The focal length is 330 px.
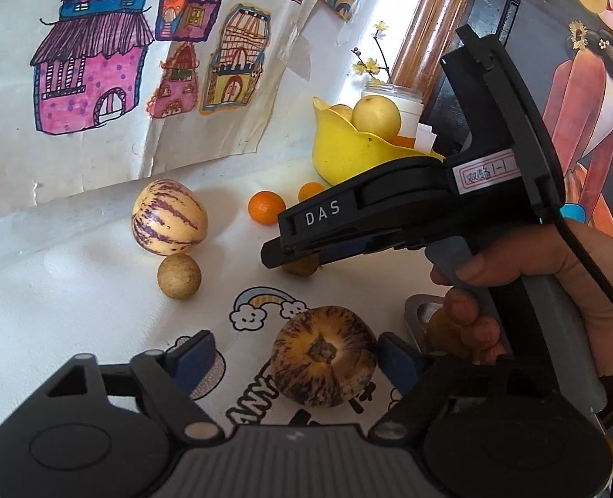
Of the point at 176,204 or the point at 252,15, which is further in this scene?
the point at 252,15

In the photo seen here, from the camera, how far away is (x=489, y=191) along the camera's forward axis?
118 millimetres

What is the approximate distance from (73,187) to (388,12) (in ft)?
1.755

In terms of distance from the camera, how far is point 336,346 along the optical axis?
0.451ft

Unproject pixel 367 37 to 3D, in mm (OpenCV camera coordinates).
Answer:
(100, -340, 430)

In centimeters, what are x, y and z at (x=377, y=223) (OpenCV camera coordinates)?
(3.2, -1.2, 14.4)

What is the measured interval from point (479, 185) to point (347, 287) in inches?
6.02

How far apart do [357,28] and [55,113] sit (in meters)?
0.449

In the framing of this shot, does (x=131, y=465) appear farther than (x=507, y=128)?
No

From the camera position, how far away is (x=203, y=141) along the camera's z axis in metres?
0.263

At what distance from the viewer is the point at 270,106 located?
345mm

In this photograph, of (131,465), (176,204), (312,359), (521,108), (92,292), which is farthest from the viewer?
(176,204)

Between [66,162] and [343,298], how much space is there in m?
0.212

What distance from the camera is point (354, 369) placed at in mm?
133

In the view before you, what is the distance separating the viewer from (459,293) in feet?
0.484

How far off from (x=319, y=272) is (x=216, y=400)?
14.4 centimetres

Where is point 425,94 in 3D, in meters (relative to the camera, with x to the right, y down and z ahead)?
(0.198, -0.257, 0.468)

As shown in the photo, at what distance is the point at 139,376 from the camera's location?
0.243 feet

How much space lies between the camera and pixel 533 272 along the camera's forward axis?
120mm

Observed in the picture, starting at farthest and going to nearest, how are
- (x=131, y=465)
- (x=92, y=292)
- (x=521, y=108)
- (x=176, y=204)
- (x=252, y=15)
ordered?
(x=252, y=15) → (x=176, y=204) → (x=92, y=292) → (x=521, y=108) → (x=131, y=465)

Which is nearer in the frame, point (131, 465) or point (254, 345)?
point (131, 465)

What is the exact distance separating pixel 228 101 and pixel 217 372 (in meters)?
0.227

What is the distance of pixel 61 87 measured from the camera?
121mm
